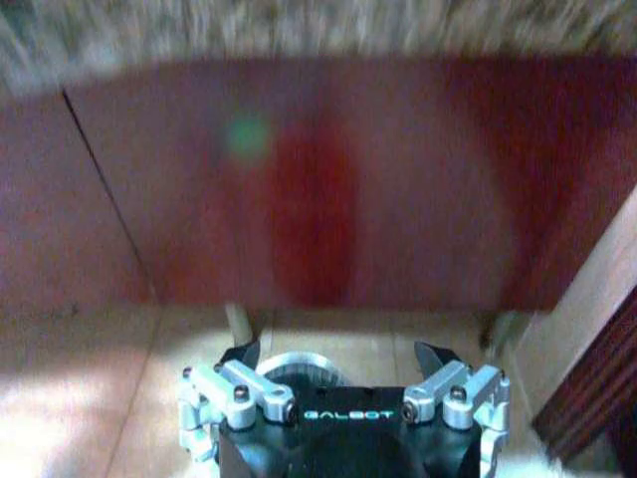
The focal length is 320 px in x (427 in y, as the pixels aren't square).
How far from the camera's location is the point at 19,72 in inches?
11.49
